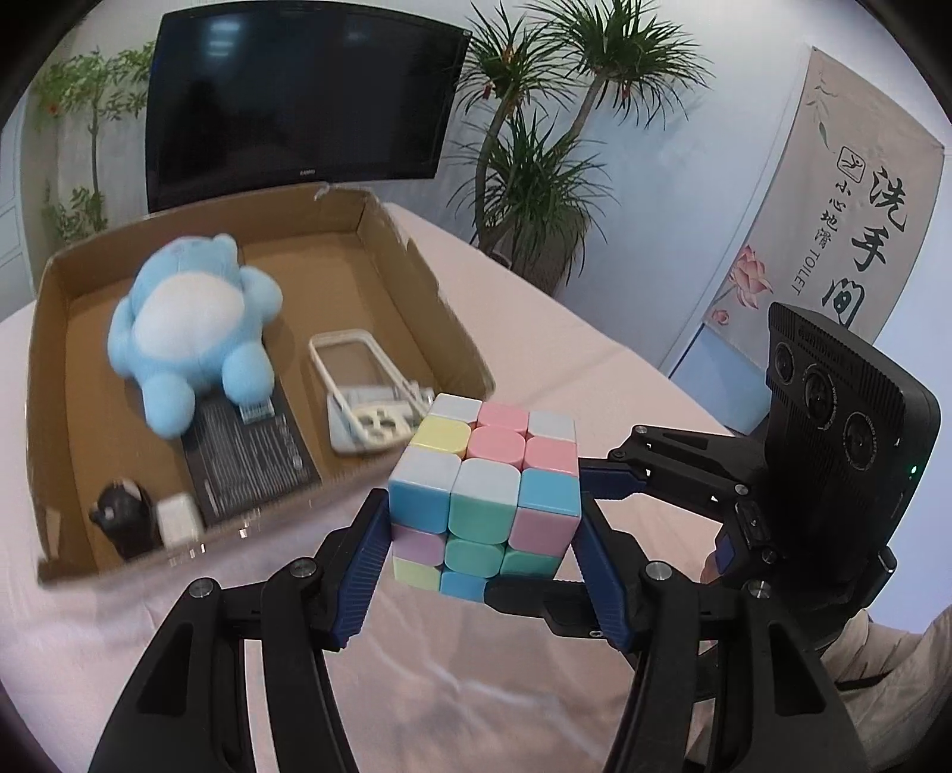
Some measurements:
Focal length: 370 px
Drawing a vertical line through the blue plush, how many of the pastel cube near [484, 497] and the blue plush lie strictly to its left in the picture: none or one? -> None
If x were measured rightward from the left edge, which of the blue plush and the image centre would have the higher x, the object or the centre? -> The centre
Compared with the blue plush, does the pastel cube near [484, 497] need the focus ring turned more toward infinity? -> No
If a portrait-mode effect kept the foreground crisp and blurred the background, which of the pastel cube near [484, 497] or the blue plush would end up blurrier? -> The blue plush
